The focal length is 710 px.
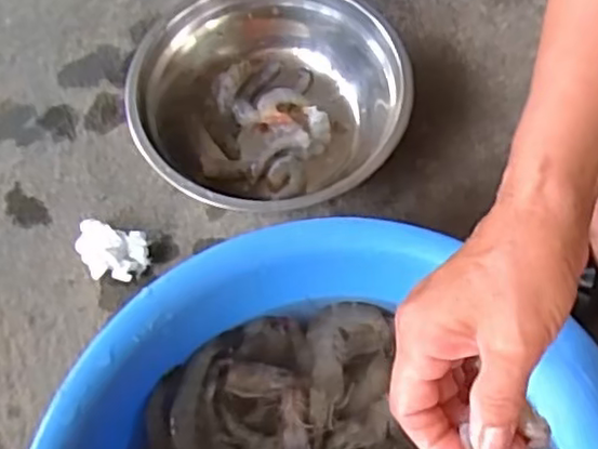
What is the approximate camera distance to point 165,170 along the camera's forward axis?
1.681 feet

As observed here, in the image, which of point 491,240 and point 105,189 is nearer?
point 491,240

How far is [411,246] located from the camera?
0.43 m

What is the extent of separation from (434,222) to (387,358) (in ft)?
0.46

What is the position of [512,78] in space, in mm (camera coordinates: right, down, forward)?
(188, -129, 611)

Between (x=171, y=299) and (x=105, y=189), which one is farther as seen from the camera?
(x=105, y=189)

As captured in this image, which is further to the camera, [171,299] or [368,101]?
[368,101]

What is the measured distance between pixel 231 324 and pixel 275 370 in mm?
41

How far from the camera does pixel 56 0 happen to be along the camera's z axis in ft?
2.19

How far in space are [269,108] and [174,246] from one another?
136 millimetres

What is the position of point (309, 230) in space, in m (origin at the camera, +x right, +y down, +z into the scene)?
(0.007, 0.004, 0.436)

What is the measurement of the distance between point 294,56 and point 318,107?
0.179 feet

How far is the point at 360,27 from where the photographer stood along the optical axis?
55.9 centimetres

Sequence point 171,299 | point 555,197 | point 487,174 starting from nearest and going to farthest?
point 555,197
point 171,299
point 487,174

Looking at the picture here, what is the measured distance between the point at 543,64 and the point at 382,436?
0.25 metres

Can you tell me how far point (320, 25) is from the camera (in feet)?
1.89

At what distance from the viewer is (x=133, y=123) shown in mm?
521

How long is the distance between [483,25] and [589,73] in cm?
35.7

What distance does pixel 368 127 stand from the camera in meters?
0.59

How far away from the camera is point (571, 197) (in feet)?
0.95

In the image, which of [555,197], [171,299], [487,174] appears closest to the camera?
[555,197]

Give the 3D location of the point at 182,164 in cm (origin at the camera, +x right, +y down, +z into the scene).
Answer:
(-9.3, -4.8, 57.8)

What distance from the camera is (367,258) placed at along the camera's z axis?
0.43 m
